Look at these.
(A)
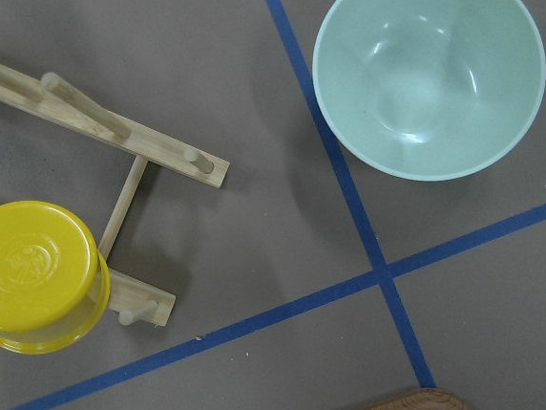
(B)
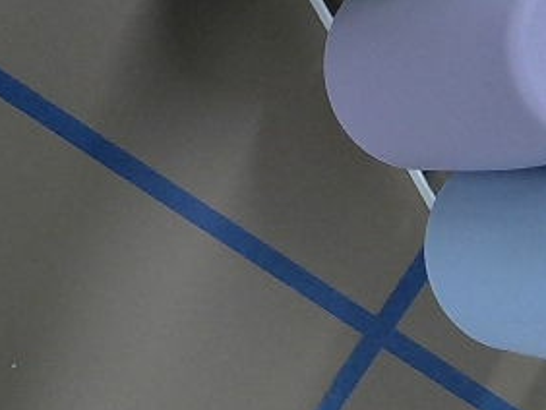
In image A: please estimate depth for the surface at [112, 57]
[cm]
33cm
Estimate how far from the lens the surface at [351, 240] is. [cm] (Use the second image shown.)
39cm
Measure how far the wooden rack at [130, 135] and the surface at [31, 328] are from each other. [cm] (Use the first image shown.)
13cm
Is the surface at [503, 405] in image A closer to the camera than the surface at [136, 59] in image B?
Yes
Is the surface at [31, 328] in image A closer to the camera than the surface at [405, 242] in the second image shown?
Yes
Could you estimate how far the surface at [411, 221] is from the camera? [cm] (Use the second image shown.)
39cm
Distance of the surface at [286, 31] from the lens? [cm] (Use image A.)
32cm
